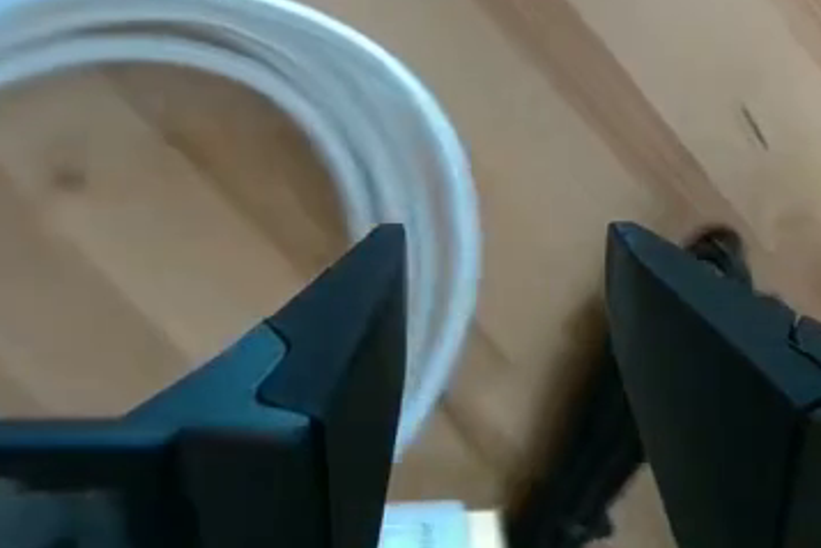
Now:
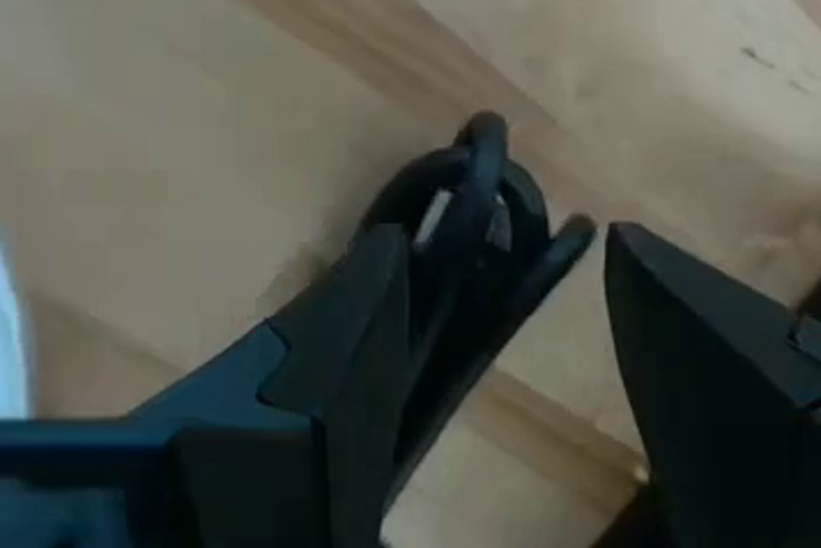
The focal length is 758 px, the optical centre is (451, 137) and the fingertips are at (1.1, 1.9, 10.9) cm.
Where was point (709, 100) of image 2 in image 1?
out of view
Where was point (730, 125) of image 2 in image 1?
out of view
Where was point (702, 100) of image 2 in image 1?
out of view
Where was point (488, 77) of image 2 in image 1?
[725, 206]
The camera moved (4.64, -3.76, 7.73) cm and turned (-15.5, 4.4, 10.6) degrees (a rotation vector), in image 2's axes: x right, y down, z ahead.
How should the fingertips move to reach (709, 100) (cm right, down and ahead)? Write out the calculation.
Same point in image 1: out of view, so can't triangulate
Estimated depth ≈ 12.8 cm
Right of the camera = (x - centre x) * depth / focal length = (709 - 451) * 12.8 / 758 = 4.4 cm
Down from the camera = (y - centre y) * depth / focal length = (100 - 137) * 12.8 / 758 = -0.6 cm
From the fingertips = (right, down, depth) - fingertips = (4.4, -0.6, 12.8) - (1.1, 1.9, 10.9) = (3.3, -2.5, 1.9) cm
Between the fingers? no
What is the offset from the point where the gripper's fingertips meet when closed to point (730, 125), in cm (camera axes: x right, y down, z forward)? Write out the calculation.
Same point in image 1: out of view, so can't triangulate
Estimated depth ≈ 13.0 cm
Right of the camera = (x - centre x) * depth / focal length = (730 - 451) * 13.0 / 758 = 4.8 cm
Down from the camera = (y - centre y) * depth / focal length = (125 - 137) * 13.0 / 758 = -0.2 cm
From the fingertips = (right, down, depth) - fingertips = (4.8, -0.2, 13.0) - (1.1, 1.9, 10.9) = (3.7, -2.1, 2.1) cm
Between the fingers? no
